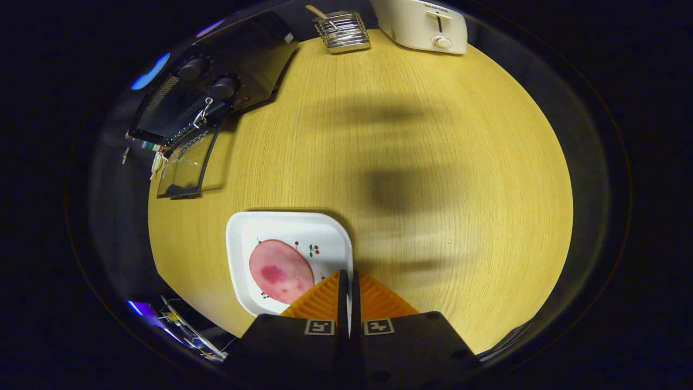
**For this image, determine the depth of the white square plate located at (325, 230). No need to be exact.**
~160 mm

**Compute the depth of point (298, 268) in camera coordinates. No need to be exact.**
~163 mm

**Tell me how far into the scene point (241, 297) sits, measured from the camera. No need to be exact.**
~165 mm

